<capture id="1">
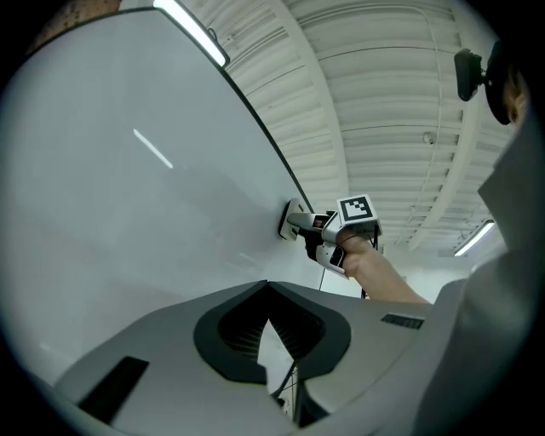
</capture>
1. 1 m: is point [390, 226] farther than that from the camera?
yes
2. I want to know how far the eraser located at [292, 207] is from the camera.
roughly 0.353 m
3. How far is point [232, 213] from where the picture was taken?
roughly 0.241 m
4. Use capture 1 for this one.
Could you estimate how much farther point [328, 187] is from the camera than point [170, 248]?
roughly 1.791 m
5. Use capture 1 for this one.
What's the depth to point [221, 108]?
roughly 0.216 m
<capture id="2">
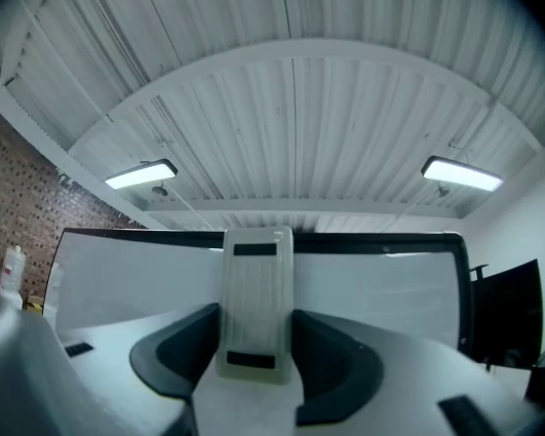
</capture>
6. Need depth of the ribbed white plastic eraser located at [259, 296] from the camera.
roughly 0.096 m
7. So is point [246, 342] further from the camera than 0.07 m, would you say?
yes
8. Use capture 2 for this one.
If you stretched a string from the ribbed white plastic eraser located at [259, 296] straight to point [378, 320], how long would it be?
roughly 0.107 m
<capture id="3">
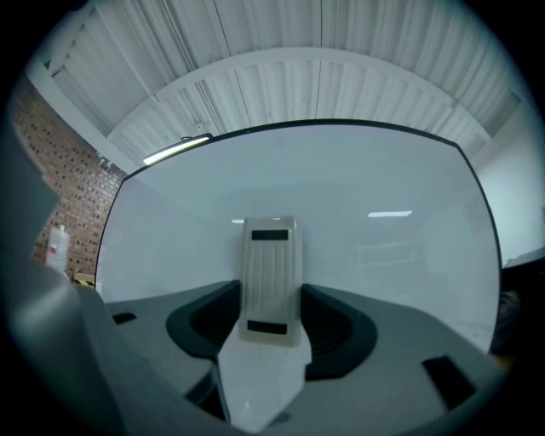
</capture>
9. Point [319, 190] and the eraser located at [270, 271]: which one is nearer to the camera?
the eraser located at [270, 271]
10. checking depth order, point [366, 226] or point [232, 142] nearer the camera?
point [366, 226]
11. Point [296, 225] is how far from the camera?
roughly 0.106 m
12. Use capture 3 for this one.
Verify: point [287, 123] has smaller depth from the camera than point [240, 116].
yes
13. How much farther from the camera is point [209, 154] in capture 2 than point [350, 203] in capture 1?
1.317 m
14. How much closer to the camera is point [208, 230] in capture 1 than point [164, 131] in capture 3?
1.109 m
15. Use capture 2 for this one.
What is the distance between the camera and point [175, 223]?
roughly 3.411 m
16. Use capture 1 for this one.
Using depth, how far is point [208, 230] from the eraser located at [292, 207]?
roughly 0.227 m
